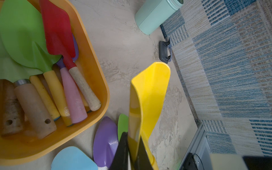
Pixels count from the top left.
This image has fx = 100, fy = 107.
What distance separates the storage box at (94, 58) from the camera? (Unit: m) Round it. About 0.19 m from the camera.
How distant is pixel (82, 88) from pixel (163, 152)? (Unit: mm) Around 322 mm, point to point.
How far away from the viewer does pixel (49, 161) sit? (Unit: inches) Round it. Approximately 6 in.
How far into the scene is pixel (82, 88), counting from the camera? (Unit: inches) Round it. I'd estimate 7 in.
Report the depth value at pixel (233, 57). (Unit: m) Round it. 0.39 m, roughly.
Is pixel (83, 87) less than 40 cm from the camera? yes
